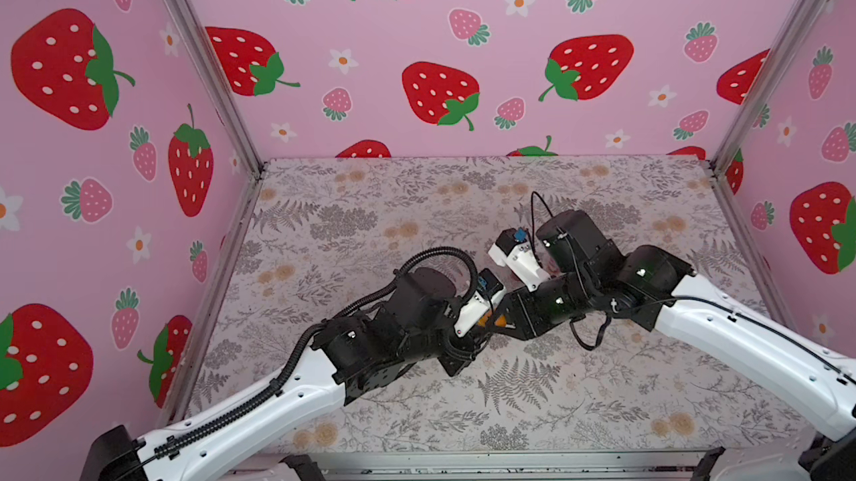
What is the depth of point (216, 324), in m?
0.967
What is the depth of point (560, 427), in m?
0.838
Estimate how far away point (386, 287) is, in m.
0.588
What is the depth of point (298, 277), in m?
1.031
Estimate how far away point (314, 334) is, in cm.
54.0
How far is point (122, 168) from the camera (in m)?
0.821
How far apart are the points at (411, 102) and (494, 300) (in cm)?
63.4
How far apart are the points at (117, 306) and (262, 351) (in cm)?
25.5
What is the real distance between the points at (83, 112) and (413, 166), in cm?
68.1
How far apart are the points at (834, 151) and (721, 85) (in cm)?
29.0
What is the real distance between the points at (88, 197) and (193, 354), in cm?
39.6
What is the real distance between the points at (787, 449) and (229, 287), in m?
0.971
